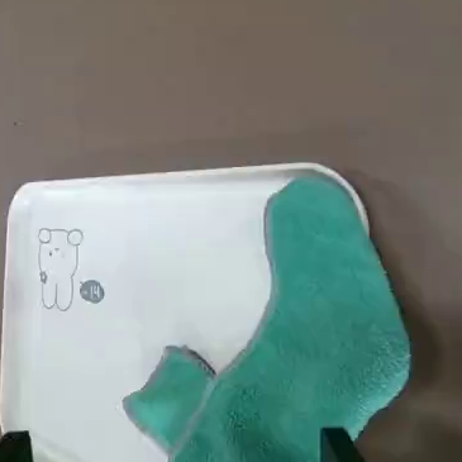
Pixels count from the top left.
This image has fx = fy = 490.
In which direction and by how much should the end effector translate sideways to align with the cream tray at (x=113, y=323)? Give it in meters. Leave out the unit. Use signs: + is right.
-0.057

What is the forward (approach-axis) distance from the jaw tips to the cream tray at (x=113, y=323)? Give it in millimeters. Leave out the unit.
180

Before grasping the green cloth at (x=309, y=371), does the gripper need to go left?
No.

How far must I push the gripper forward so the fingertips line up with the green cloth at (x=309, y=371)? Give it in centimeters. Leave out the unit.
5.3

